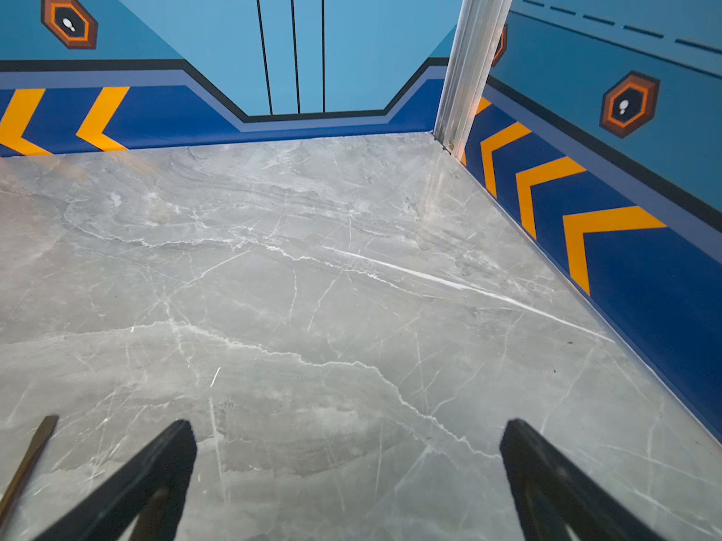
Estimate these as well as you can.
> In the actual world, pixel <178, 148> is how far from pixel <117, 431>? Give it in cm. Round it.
Going straight from pixel <178, 148> to pixel <117, 431> covers 31 cm.
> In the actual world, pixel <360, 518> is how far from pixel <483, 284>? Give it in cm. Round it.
Going straight from pixel <360, 518> to pixel <483, 284> covers 18 cm.
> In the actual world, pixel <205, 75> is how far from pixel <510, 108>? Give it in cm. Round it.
Going straight from pixel <205, 75> to pixel <510, 108> covers 38 cm.
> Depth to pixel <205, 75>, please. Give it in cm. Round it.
The camera is separated from pixel <205, 75> by 36 cm.
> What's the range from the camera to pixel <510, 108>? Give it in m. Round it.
The distance between the lens and pixel <510, 108> is 0.38 m.
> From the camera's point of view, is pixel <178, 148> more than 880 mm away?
No.
